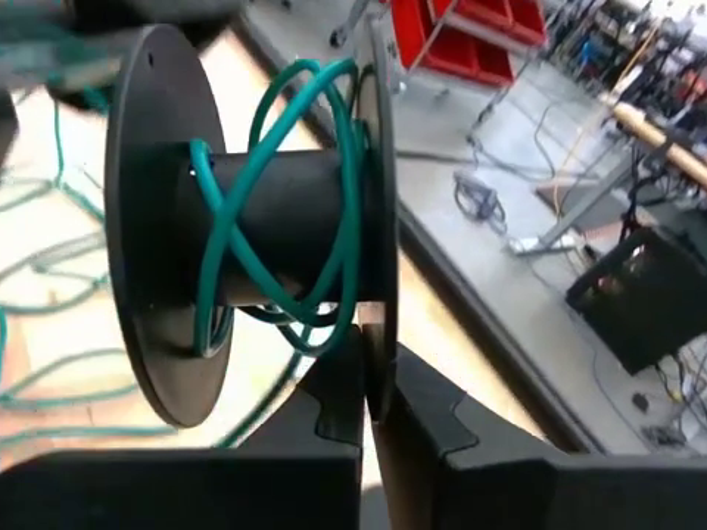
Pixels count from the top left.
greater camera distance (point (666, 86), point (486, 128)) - Point (666, 86)
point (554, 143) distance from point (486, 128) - 0.95 m
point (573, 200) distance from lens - 3.33 m
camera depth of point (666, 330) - 2.06 m
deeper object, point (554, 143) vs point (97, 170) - Point (554, 143)
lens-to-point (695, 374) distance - 2.23 m
